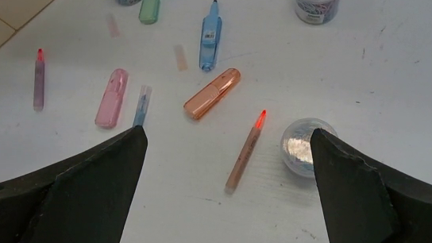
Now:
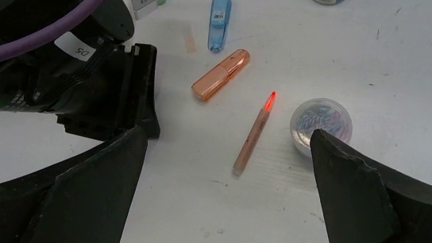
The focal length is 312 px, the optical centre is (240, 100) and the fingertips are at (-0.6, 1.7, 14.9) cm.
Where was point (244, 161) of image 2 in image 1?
[236, 179]
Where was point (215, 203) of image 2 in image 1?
[208, 222]
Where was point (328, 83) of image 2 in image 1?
[317, 101]
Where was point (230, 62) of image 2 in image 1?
[221, 81]
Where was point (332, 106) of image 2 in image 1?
[321, 124]
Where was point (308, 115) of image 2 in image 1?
[298, 134]
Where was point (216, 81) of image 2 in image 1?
[207, 99]
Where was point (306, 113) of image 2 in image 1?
[296, 132]
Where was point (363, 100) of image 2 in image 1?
[350, 118]
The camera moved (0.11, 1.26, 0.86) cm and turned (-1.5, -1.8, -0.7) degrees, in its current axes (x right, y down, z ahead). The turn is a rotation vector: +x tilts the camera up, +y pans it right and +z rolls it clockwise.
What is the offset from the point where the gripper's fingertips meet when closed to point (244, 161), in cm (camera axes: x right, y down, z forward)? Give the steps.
In image 1: (236, 179)
Lens distortion: small
With the camera's turn undone = (236, 179) rotated by (1.5, 1.8, 0.7) degrees = (245, 170)
Shift in y = 170 - 161 = 9 px, too small to triangulate
Depth by eye ≈ 34.8 cm
Right of the camera = (x - centre x) · depth / focal length = (244 - 240) · 34.8 / 312 = 0.4 cm
Down from the camera = (y - centre y) · depth / focal length = (161 - 100) · 34.8 / 312 = 6.8 cm
Offset = (right, down, depth) - fingertips = (0.4, 6.8, 34.8) - (-0.6, 1.7, 14.9) = (1.0, 5.1, 19.9) cm
Would the fingertips close on that exact spot? no
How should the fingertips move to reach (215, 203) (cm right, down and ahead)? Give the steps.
In image 1: (208, 222)
Lens distortion: small
With the camera's turn undone = (208, 222) rotated by (1.5, 1.8, 0.7) degrees = (217, 212)
Shift in y = 212 - 203 = 9 px, too small to triangulate
Depth by eye ≈ 34.1 cm
Right of the camera = (x - centre x) · depth / focal length = (215 - 240) · 34.1 / 312 = -2.7 cm
Down from the camera = (y - centre y) · depth / focal length = (203 - 100) · 34.1 / 312 = 11.3 cm
Offset = (right, down, depth) - fingertips = (-2.7, 11.3, 34.1) - (-0.6, 1.7, 14.9) = (-2.1, 9.6, 19.2) cm
Would the fingertips close on that exact spot? no
